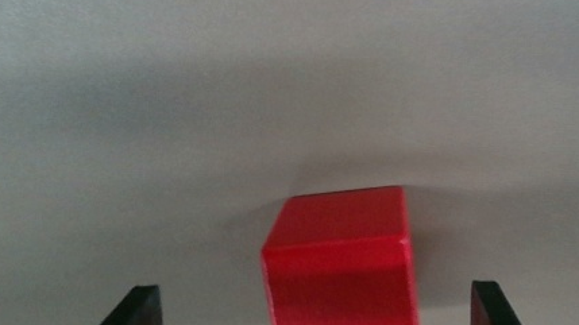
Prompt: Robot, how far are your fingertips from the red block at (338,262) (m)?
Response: 0.011m

